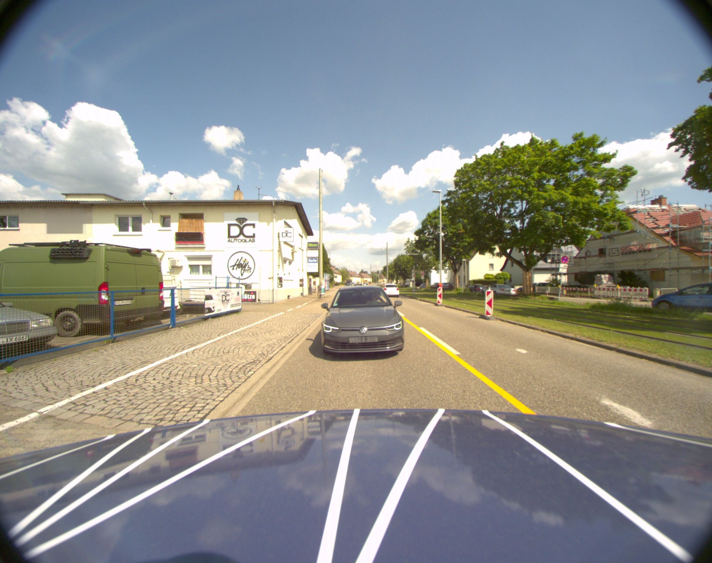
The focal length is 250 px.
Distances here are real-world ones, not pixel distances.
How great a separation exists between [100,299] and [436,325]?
9.50m

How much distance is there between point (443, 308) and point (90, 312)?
51.3 ft

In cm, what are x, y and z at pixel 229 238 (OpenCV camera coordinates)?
(-905, -325, 1768)

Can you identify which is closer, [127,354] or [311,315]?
[127,354]

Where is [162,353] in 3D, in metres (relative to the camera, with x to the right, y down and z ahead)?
(-4.50, 1.59, 5.76)

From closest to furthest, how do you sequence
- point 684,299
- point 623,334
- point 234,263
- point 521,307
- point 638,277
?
point 623,334 → point 684,299 → point 521,307 → point 234,263 → point 638,277

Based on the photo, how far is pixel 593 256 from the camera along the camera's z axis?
30.2 metres

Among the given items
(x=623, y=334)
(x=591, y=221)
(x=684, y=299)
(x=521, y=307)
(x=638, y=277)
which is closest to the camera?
(x=623, y=334)

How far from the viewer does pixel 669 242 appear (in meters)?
23.1

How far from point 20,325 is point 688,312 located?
2258 centimetres

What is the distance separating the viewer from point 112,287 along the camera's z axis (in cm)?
695

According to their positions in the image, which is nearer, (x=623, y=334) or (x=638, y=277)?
(x=623, y=334)

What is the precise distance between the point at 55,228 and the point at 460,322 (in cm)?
2774

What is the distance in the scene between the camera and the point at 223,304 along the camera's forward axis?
10916 millimetres

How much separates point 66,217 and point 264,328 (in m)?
20.9

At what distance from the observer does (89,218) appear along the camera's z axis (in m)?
17.9

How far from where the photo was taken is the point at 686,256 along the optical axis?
22261 millimetres

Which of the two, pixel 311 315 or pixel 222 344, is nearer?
pixel 222 344

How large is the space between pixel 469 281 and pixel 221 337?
173ft

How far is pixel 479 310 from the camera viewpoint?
14.3m

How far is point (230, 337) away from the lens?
7.45 m

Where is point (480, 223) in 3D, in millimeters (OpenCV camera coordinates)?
(12003, -5945, 24353)

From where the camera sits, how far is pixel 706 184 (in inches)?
397
